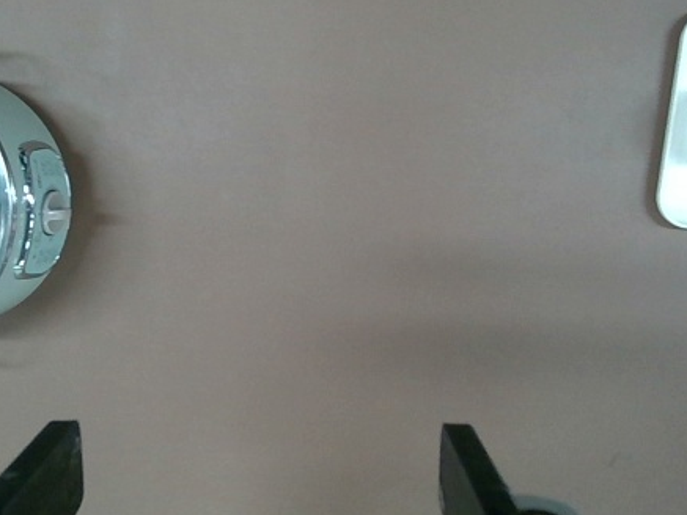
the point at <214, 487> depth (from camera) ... 0.653 m
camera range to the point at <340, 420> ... 0.653 m
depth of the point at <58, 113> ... 0.590 m
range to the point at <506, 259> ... 0.643 m
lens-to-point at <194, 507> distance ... 0.655 m
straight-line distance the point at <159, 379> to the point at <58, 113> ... 0.292 m
